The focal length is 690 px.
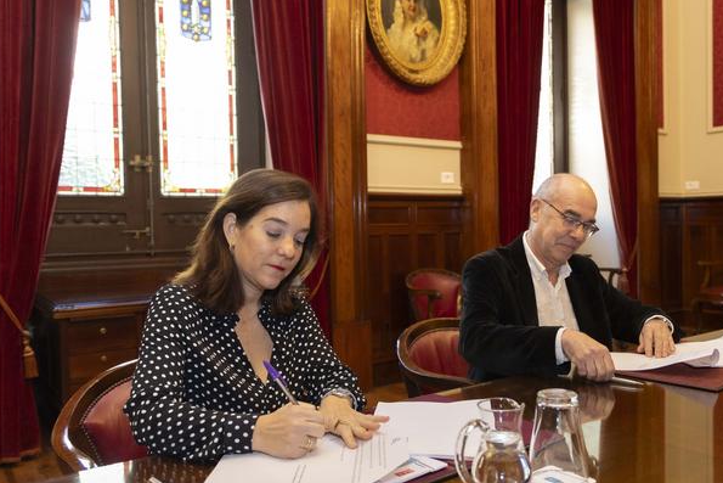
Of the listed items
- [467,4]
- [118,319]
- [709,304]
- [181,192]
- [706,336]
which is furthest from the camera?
[709,304]

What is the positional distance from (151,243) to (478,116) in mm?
2608

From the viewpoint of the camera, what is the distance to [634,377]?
1732 mm

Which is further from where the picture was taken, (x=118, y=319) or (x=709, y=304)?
(x=709, y=304)

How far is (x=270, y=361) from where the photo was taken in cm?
172

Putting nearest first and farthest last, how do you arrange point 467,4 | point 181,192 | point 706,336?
point 706,336
point 181,192
point 467,4

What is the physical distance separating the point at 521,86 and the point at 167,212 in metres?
3.02

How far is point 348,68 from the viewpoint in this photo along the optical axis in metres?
4.51

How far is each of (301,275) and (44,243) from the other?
2.15 meters

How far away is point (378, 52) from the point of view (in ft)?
15.9

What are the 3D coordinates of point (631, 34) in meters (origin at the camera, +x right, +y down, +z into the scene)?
(2.55, -1.95, 6.46)

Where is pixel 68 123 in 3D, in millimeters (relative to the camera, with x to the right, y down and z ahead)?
(-1672, -674, 3953)

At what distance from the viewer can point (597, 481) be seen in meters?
1.06

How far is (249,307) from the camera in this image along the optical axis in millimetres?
1753

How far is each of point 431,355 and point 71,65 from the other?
2.47 m

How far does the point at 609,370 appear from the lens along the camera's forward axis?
65.7 inches

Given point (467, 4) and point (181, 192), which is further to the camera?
point (467, 4)

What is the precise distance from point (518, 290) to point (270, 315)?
854 millimetres

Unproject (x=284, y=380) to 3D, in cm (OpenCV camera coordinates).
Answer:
(-19, 35, 172)

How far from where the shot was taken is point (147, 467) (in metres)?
1.18

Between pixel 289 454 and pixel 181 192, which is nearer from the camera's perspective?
pixel 289 454

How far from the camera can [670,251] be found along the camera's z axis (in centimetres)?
686

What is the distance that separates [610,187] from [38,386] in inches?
195
